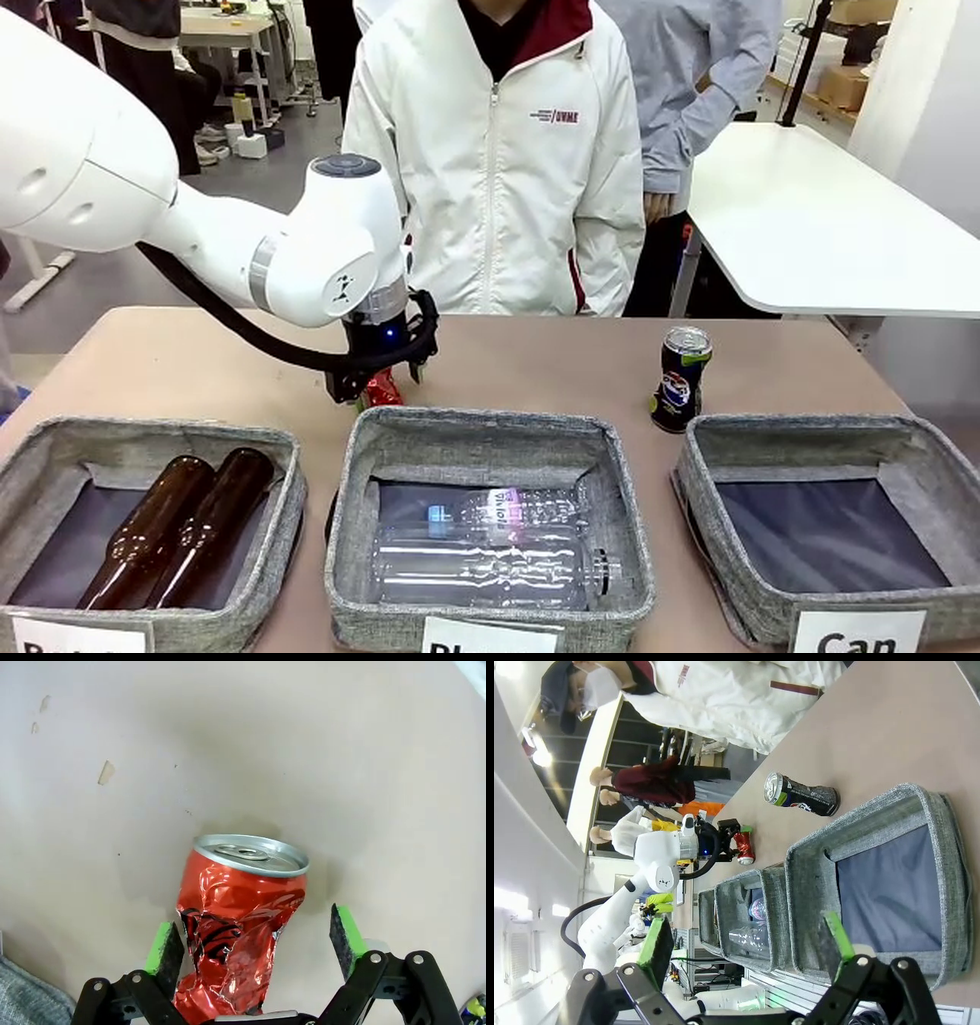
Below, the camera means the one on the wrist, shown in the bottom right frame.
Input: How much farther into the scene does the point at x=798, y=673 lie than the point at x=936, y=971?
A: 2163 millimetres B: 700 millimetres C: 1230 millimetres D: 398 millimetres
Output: D
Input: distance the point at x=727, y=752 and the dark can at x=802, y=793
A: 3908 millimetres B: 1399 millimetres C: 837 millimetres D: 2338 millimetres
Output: A
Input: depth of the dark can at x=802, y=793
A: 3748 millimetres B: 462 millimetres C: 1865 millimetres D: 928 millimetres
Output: B
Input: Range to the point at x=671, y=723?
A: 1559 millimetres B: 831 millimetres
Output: B
